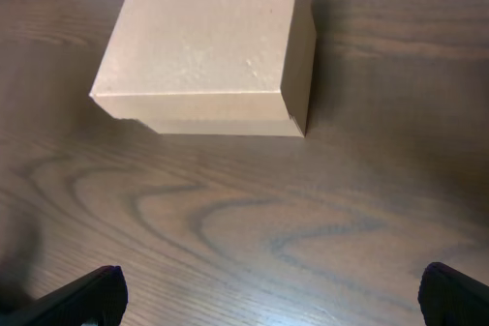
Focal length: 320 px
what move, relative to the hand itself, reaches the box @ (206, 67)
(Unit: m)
left 0.056; up 0.042; forward 0.215
